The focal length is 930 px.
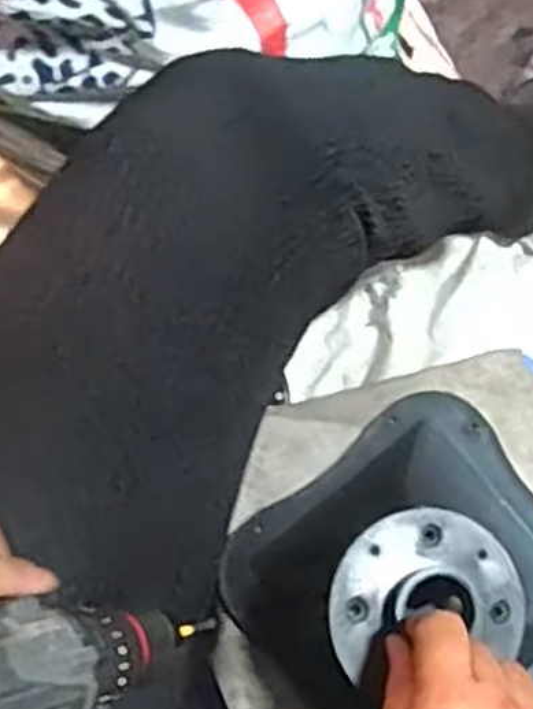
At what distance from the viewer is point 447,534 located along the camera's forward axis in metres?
0.45

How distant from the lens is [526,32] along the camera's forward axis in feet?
2.93

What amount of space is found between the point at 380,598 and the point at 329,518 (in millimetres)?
116

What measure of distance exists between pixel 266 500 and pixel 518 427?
15.6cm

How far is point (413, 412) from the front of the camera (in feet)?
1.81

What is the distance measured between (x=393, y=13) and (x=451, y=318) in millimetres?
256

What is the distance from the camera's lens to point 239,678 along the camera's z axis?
535 millimetres

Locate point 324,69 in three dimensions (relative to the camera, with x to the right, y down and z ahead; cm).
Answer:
(3.4, -15.8, 52.5)

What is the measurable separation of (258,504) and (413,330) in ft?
1.02

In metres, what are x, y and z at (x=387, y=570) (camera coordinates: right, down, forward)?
(0.058, 0.103, 0.439)

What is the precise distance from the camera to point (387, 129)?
0.52m

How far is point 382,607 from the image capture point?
1.424ft

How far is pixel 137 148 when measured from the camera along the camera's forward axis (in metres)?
0.45

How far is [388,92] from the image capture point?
56.3 cm

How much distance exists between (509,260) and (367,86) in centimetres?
32.6

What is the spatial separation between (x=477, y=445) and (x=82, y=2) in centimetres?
34.3

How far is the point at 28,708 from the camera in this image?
35.5 cm

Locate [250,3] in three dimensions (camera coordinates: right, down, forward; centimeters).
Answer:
(-0.7, -21.1, 57.8)
